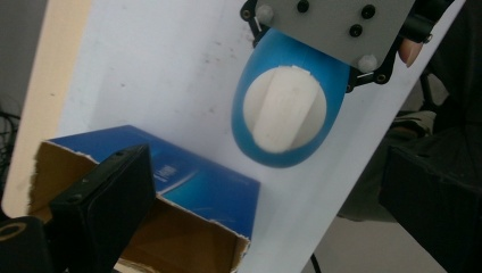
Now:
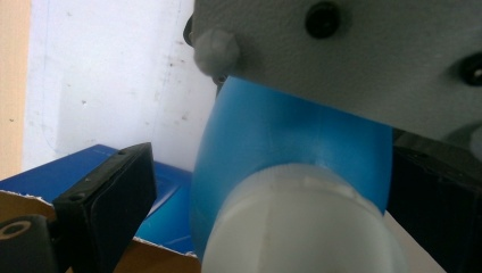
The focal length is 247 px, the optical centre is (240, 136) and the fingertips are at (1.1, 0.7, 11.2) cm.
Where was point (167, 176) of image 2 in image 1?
[189, 160]
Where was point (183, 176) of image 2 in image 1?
[203, 163]
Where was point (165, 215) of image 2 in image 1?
[190, 189]
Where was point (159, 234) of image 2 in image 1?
[187, 202]
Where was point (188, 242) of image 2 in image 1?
[210, 212]
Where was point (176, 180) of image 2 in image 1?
[197, 164]
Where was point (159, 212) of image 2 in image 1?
[185, 186]
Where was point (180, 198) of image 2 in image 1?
[201, 179]
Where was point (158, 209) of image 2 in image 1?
[184, 184]
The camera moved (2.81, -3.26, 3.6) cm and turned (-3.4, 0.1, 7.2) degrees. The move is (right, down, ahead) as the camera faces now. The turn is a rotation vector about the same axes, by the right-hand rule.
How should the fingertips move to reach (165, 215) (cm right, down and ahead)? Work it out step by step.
In image 1: (190, 189)
Lens distortion: small
Without the rotation = (190, 189) rotated by (3.4, -0.1, -7.2) degrees = (196, 180)
Disparity in y = 180 - 215 = -35 px
Pixels from centre = 180 - 136 = 44 px
Depth = (focal length × move down - pixels from centre × move ahead) / disparity = (247 × (-3.26) - 44 × 3.6) / (-35) = (-805.22 - 158.4) / (-35) = -963.62 / (-35) = 27.5 cm
Right of the camera = (x - centre x) × depth / focal length = (165 - 240) × 27.5 / 247 = -8.4 cm
Down from the camera = (y - centre y) × depth / focal length = (215 - 136) × 27.5 / 247 = 8.8 cm
From the fingertips = (right, down, depth) - fingertips = (-8.4, 8.8, 27.5) - (1.1, 0.7, 11.2) = (-9.5, 8.1, 16.3) cm
Would the fingertips close on that exact spot? no
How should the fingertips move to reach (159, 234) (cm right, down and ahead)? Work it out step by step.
In image 1: (187, 202)
Lens distortion: small
Without the rotation = (187, 202) rotated by (3.4, -0.1, -7.2) degrees = (195, 193)
Disparity in y = 193 - 234 = -41 px
Pixels from centre = 193 - 136 = 57 px
Depth = (focal length × move down - pixels from centre × move ahead) / disparity = (247 × (-3.26) - 57 × 3.6) / (-41) = (-805.22 - 205.2) / (-41) = -1010.42 / (-41) = 24.6 cm
Right of the camera = (x - centre x) × depth / focal length = (159 - 240) × 24.6 / 247 = -8.1 cm
Down from the camera = (y - centre y) × depth / focal length = (234 - 136) × 24.6 / 247 = 9.8 cm
From the fingertips = (right, down, depth) - fingertips = (-8.1, 9.8, 24.6) - (1.1, 0.7, 11.2) = (-9.2, 9.1, 13.4) cm
Would the fingertips close on that exact spot? no
